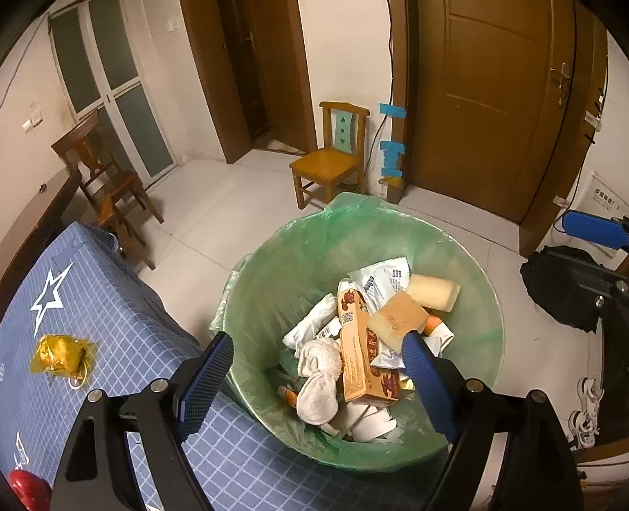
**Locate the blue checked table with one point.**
(113, 314)

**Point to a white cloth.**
(317, 380)

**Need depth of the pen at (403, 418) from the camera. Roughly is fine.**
no pen visible

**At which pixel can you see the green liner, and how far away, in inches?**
(284, 273), 11 inches

